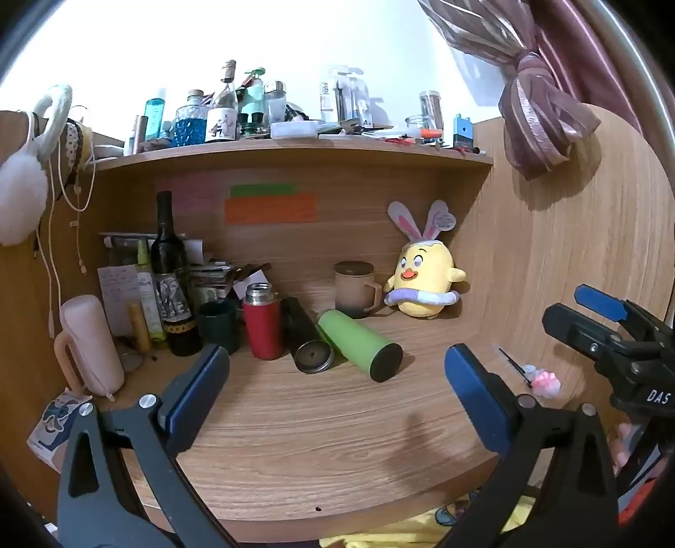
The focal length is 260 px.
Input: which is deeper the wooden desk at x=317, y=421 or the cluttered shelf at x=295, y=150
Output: the cluttered shelf
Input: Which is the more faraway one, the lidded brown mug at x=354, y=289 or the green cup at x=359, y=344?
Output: the lidded brown mug
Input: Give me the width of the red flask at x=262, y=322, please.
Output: ~2.4 inches
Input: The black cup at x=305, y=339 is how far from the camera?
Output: ~15.3 inches
